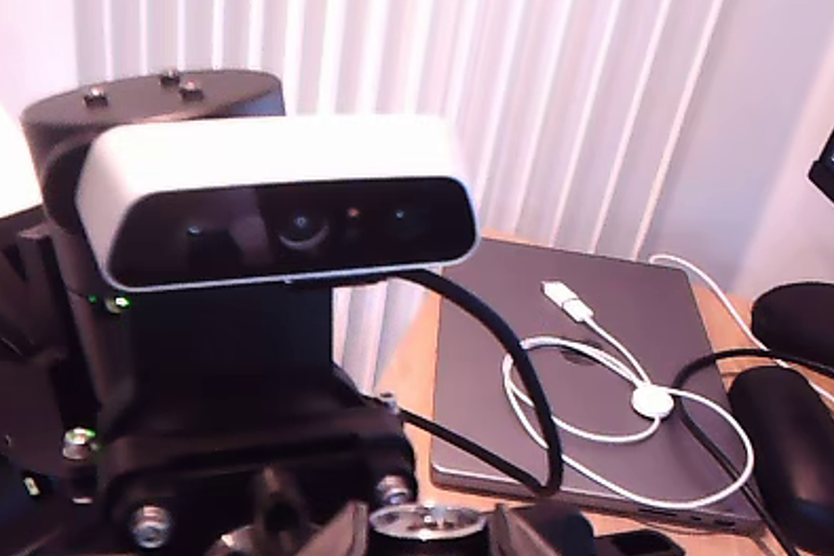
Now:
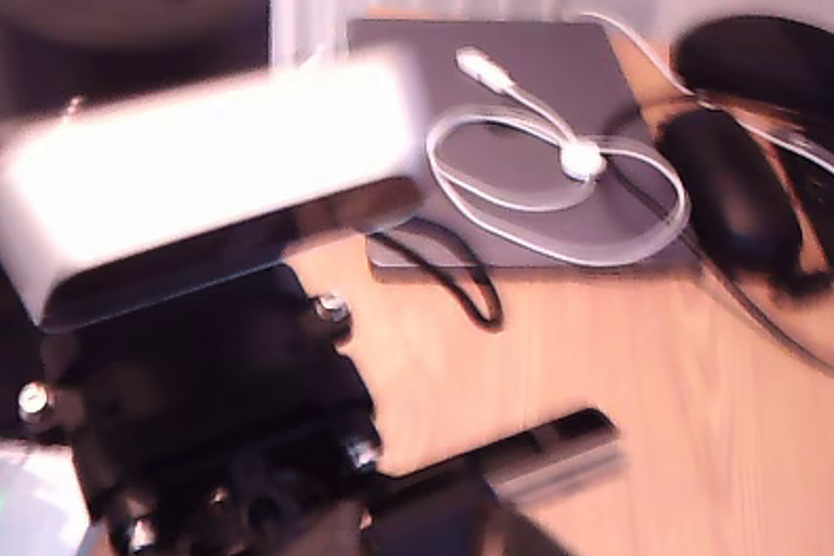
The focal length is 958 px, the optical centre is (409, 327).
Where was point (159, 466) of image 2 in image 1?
moved
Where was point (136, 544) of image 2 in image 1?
moved
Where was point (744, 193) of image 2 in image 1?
[812, 456]
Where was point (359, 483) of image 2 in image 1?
moved
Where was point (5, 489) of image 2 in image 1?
out of view
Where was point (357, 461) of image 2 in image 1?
moved
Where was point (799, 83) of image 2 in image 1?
out of view
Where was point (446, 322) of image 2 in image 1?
hidden
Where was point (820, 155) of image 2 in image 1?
out of view
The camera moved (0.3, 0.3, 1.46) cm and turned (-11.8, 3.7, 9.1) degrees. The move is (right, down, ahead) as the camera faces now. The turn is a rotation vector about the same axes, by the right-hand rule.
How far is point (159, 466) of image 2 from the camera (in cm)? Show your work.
In image 1: it moved, so can't triangulate
Depth by eye ≈ 18.3 cm
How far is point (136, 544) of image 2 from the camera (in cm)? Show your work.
In image 1: it moved, so can't triangulate
Depth by eye ≈ 17.6 cm
